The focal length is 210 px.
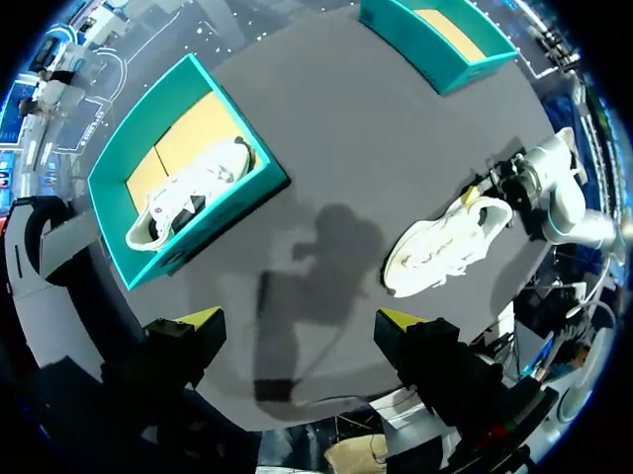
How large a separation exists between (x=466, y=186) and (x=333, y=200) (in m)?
0.30

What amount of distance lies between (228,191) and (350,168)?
0.745 ft

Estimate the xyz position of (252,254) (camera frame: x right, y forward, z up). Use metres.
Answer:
(-0.113, 0.403, -0.035)

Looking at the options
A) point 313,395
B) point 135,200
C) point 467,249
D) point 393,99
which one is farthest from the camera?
point 313,395

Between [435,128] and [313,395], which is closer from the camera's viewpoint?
[435,128]

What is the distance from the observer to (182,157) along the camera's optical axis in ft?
1.24

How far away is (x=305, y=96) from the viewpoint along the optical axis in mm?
354

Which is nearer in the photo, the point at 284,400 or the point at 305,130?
the point at 305,130

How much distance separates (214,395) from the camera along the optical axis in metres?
0.48

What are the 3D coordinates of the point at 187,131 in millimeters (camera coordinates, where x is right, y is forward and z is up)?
(-274, 368, 235)

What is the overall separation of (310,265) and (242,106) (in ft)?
1.18

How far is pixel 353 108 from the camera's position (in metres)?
0.35

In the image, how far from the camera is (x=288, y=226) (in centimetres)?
39.2

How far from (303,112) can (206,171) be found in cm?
21.5

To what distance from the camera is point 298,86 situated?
0.35 metres

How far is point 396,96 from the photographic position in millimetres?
341

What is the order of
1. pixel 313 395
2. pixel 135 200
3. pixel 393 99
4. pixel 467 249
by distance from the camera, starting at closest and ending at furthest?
pixel 467 249
pixel 393 99
pixel 135 200
pixel 313 395

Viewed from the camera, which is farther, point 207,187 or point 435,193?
point 435,193

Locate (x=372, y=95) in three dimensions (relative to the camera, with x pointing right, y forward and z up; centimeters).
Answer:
(12.8, 34.5, 29.0)

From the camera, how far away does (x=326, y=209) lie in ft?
1.26

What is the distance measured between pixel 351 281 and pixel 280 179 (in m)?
0.23

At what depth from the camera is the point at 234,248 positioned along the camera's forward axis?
0.40 metres

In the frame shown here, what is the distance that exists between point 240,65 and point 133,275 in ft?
1.71
